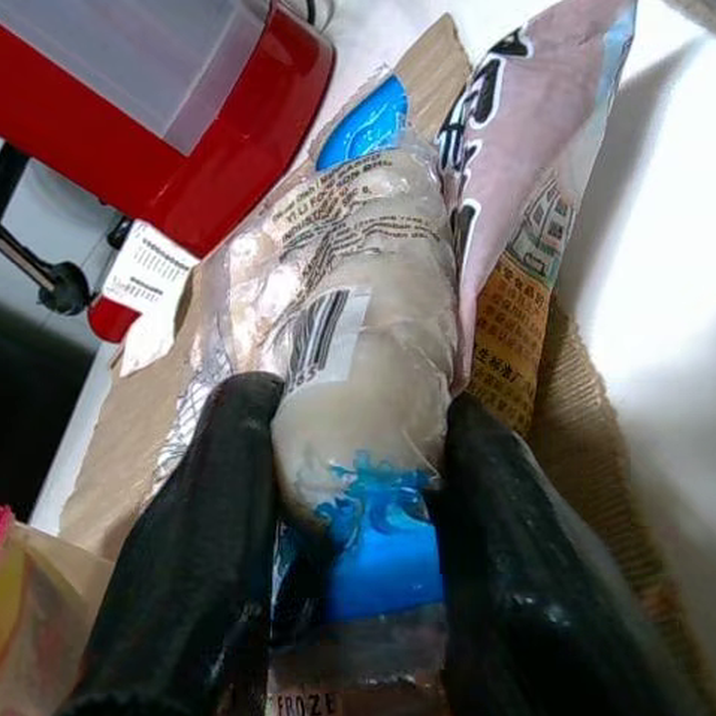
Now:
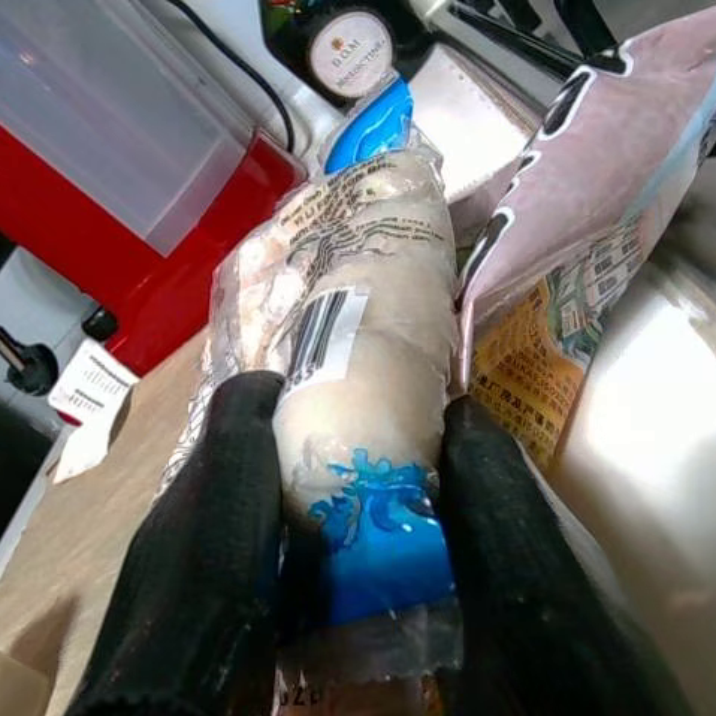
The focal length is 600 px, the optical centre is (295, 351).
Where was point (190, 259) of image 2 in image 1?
[216, 153]
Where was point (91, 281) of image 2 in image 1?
[111, 191]
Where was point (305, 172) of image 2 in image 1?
[332, 48]
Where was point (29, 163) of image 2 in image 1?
[28, 61]
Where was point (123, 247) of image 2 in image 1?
[141, 148]
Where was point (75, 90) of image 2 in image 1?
out of view
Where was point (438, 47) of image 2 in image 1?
out of view
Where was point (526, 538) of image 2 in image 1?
on the gripper
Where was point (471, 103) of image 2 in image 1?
out of view
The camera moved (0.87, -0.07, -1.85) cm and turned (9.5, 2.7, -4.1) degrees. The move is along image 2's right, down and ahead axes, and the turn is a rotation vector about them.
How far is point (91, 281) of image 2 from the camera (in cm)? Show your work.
Match in image 1: (111, 191)
Lens distortion: small
Without the rotation = (111, 191) rotated by (-9.5, -2.7, 4.1) degrees = (94, 279)
Parallax in x = 94 - 91 = 3 px, too small to triangulate
Estimated depth ≈ 40.8 cm
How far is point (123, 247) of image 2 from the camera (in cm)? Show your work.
Match in image 1: (141, 148)
Lens distortion: small
Without the rotation = (141, 148) rotated by (-9.5, -2.7, 4.1) degrees = (129, 241)
Parallax in x = 129 - 123 = 6 px, too small to triangulate
Estimated depth ≈ 39.0 cm
